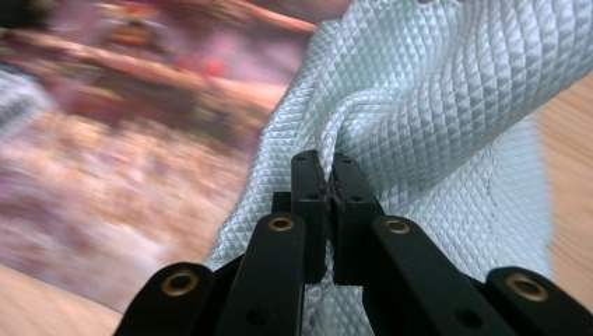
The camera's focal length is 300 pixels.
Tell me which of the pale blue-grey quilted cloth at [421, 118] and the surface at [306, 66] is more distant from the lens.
the surface at [306, 66]
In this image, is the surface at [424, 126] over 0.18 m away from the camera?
no
